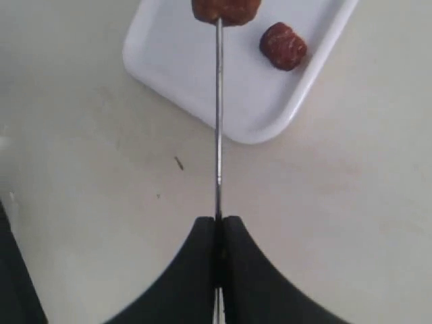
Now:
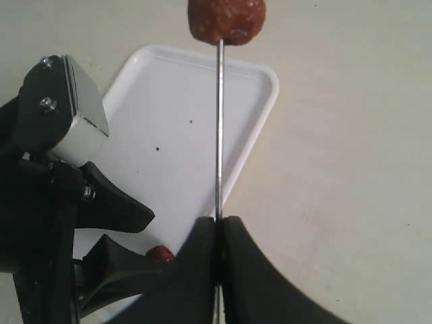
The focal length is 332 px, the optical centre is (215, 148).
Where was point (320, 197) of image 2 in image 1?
out of view
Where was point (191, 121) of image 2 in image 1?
out of view
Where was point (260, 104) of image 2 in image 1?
out of view
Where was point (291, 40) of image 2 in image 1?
out of view
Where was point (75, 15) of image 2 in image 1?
out of view
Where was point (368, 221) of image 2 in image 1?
out of view
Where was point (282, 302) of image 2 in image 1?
on the gripper
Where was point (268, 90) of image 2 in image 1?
out of view
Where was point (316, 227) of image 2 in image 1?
out of view
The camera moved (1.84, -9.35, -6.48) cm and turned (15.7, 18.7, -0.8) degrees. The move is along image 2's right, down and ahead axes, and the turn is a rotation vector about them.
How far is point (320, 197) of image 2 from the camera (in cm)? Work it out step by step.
In image 1: out of view, so can't triangulate
Depth ~ 25.8 cm
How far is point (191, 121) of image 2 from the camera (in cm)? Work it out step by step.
In image 1: out of view, so can't triangulate
Depth ~ 33.2 cm
